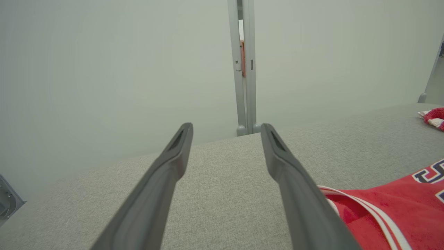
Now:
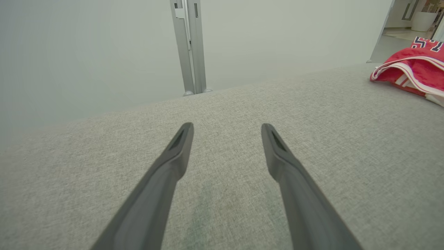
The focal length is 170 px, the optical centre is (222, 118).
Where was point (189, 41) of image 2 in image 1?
[244, 87]
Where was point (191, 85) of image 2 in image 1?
[243, 120]
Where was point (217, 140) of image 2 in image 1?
hidden
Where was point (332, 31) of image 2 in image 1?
[378, 69]
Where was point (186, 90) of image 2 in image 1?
[239, 124]
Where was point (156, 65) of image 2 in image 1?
[218, 105]
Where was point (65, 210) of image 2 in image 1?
[200, 209]
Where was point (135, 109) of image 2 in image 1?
[217, 146]
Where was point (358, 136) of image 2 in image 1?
[388, 179]
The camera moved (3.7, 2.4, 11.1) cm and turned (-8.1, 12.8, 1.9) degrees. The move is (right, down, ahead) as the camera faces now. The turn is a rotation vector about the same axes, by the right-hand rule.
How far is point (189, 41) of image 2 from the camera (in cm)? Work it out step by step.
Same point in image 1: (244, 87)
Lens distortion: small
Corrected for the turn = (244, 87) rotated by (8.1, -12.8, -1.9) degrees = (204, 61)
Parallax in y = 61 - 41 = 20 px
Pixels from centre = 61 - 118 = -57 px
Depth = (focal length × move down - pixels from centre × move ahead) / parallax = (170 × 2.4 - (-57) × 11.1) / 20 = (408 - (-632.7)) / 20 = 1040.7 / 20 = 52.0 cm
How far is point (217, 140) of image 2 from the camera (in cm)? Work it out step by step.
Same point in image 1: hidden, so can't triangulate
Depth by eye ≈ 17.5 cm
